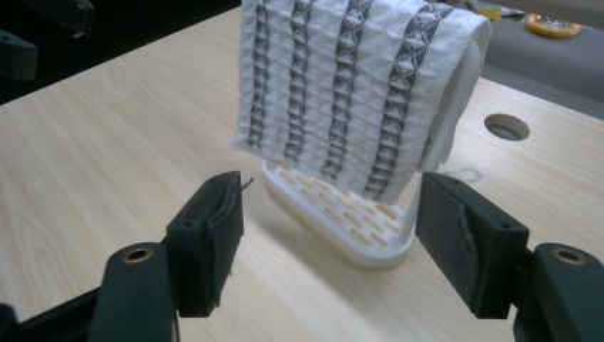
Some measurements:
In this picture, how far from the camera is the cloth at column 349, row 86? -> 177 mm from the camera.
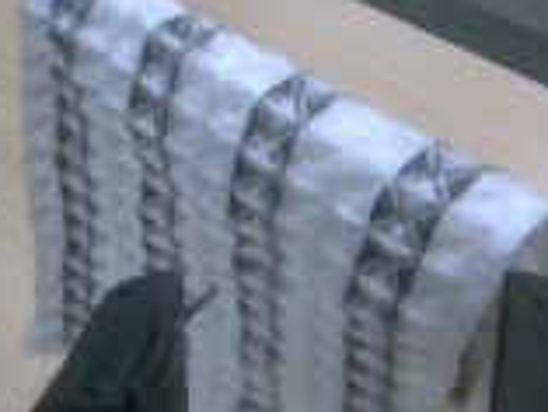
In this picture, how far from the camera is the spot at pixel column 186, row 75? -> 167 mm from the camera.
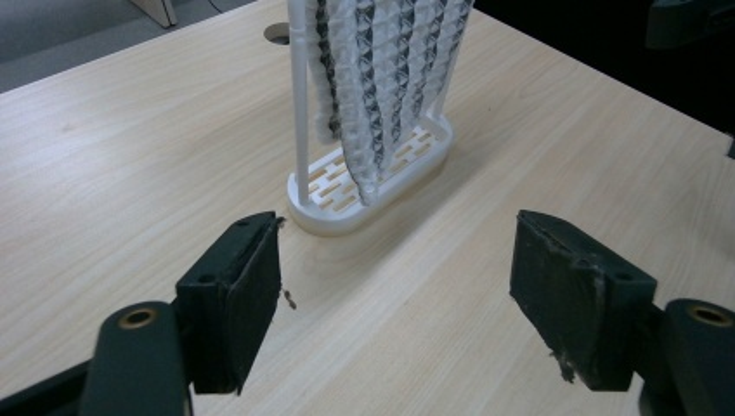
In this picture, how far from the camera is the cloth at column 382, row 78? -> 205 mm from the camera.
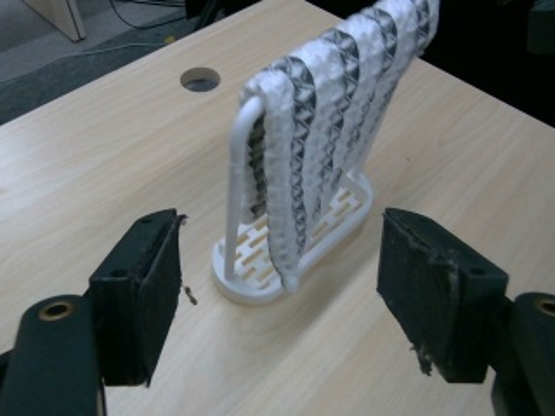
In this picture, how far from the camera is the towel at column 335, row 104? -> 183 mm from the camera.
